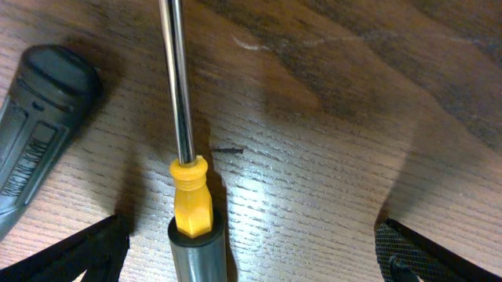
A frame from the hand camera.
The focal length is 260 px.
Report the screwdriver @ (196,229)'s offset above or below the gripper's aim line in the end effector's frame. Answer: Up 0.6 in
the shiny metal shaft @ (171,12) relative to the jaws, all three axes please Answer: Left 0.7 in; up 2.9 in; back 0.3 in
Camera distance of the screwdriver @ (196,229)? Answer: 3.0 in
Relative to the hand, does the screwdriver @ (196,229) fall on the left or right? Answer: Left
